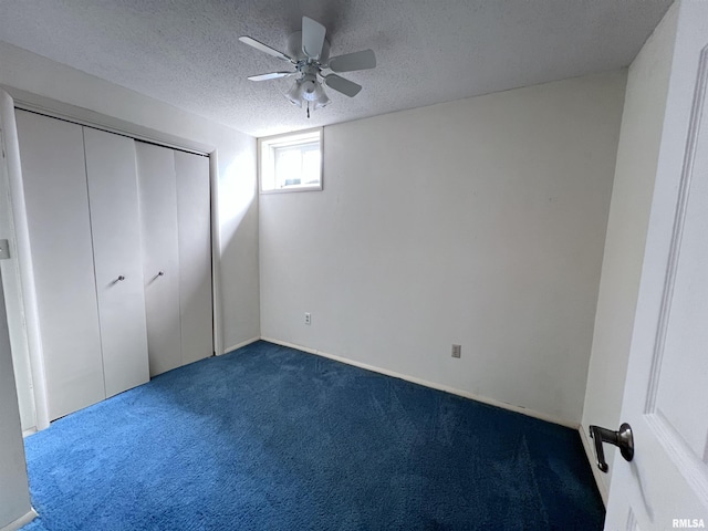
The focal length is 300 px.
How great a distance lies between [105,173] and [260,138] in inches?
62.9

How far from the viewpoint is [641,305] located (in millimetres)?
632

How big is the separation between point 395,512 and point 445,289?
5.11 ft

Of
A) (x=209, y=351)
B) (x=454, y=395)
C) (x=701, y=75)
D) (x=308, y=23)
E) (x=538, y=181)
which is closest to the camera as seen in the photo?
(x=701, y=75)

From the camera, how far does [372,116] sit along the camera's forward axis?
268cm

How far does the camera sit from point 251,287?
3.51m

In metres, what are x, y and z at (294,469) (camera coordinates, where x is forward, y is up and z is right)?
(1.69, -1.17, -0.34)

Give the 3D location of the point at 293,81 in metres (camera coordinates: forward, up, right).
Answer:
(2.09, 1.30, -0.43)

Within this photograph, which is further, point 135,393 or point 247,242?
point 247,242

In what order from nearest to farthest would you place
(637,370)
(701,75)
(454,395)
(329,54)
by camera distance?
(701,75)
(637,370)
(329,54)
(454,395)

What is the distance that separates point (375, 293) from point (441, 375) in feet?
3.02

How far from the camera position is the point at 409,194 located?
101 inches

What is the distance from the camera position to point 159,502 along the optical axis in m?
1.48

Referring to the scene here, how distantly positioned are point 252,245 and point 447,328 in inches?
91.9

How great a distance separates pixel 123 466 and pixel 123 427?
1.33 ft

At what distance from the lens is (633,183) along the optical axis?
154 centimetres

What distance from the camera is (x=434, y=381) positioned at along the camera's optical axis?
2.60 meters

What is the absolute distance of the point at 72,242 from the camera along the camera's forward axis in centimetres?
208

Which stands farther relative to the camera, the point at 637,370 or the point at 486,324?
the point at 486,324

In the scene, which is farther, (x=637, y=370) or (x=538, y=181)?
(x=538, y=181)

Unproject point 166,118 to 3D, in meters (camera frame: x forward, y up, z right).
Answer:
(2.54, 1.26, -1.61)

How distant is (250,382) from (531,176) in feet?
9.18

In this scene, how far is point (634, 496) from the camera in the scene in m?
0.57
